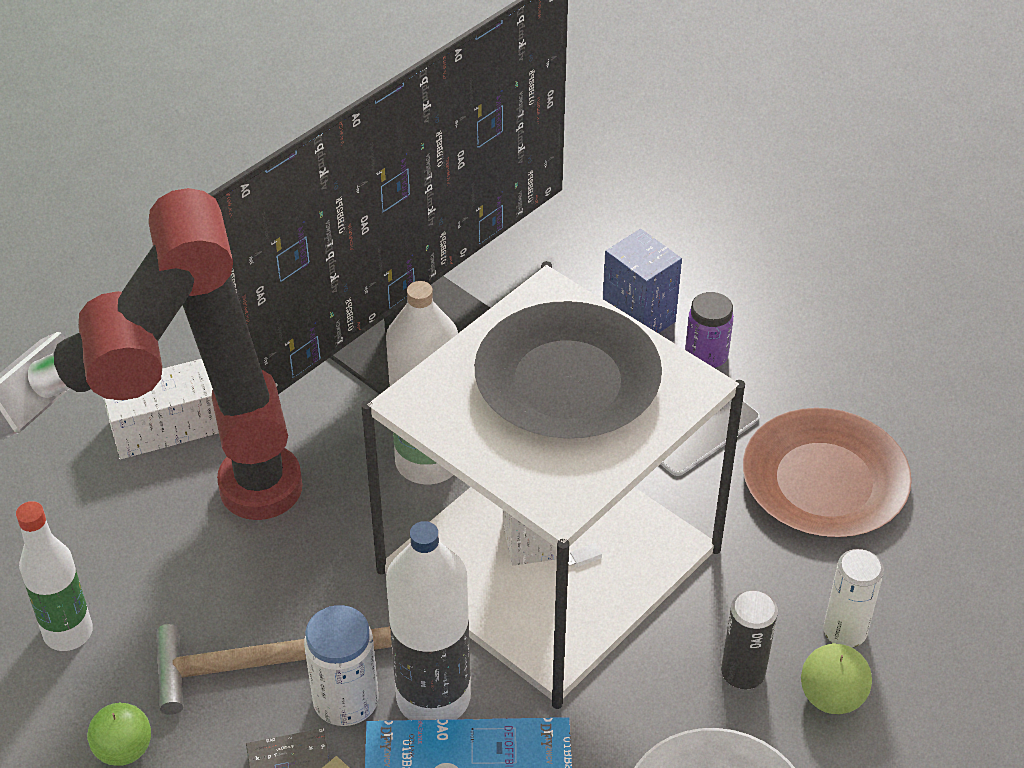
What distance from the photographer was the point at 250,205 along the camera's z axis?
6.699 ft

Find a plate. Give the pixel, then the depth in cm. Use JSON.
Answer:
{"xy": [568, 369], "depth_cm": 200.0}

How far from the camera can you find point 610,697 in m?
2.072

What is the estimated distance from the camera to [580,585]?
216.3cm

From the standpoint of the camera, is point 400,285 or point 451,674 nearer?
point 451,674

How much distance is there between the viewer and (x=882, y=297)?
252.5cm

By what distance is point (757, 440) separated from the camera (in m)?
2.316

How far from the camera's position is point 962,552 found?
2.217 meters

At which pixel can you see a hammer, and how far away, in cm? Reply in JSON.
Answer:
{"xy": [223, 661], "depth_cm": 207.8}

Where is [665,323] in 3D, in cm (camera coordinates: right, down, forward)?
(21.6, -8.5, 247.3)

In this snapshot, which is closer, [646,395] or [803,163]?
[646,395]

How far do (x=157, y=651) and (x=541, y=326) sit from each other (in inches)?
23.62

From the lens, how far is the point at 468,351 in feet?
6.640

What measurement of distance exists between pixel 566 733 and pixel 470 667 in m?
0.156

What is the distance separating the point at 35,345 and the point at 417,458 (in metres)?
0.505

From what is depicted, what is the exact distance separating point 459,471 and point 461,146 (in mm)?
568

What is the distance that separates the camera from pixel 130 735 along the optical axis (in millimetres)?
1971

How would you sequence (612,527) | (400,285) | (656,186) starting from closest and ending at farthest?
(612,527)
(400,285)
(656,186)

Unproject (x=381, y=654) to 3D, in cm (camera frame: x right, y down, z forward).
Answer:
(-15.7, 32.5, 211.2)
